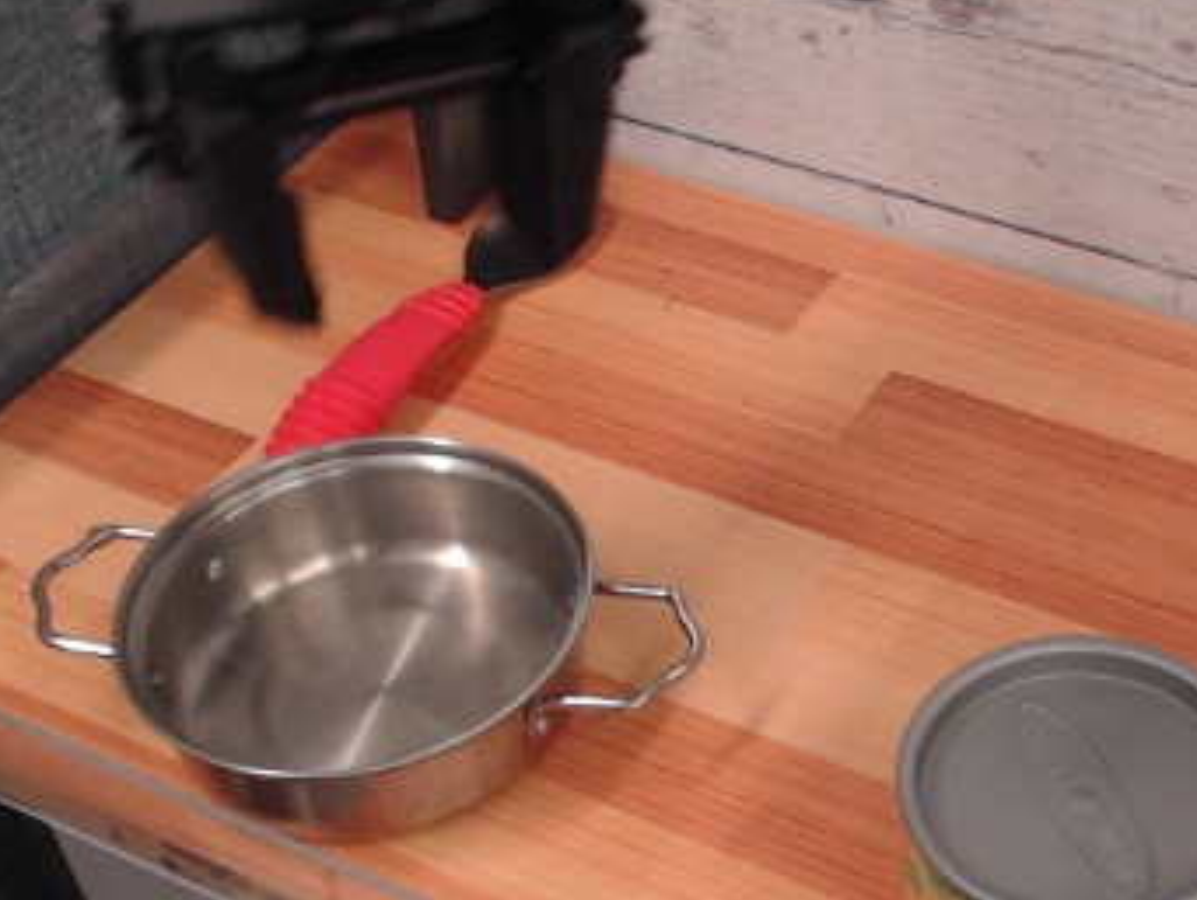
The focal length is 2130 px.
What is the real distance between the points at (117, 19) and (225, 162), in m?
0.03
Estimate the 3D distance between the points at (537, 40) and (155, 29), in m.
0.07
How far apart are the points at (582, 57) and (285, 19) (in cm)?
5.7
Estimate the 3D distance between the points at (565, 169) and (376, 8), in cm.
5.4
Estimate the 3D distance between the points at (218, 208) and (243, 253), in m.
0.01
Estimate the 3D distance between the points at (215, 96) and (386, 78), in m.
0.03
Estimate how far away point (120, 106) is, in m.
0.38
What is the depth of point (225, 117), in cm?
37.1
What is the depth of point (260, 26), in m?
0.37
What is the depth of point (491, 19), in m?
0.41
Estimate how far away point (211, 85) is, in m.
0.37
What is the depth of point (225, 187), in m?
0.38
